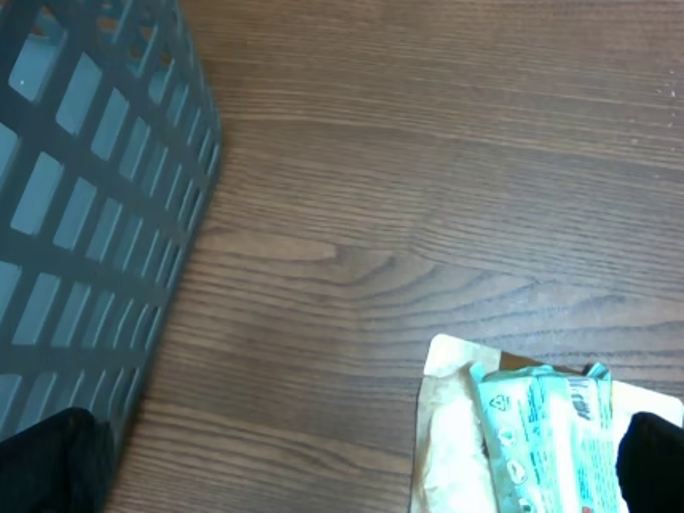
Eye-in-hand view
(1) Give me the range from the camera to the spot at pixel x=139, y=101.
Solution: ~23.5 centimetres
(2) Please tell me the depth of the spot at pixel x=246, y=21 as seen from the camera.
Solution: ~39.6 centimetres
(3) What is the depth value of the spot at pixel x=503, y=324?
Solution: ~32.9 centimetres
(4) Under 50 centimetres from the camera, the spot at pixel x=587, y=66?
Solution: Yep
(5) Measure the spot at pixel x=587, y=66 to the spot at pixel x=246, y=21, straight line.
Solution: ~25.4 centimetres
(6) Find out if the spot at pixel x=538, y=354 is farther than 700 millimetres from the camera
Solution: Nope
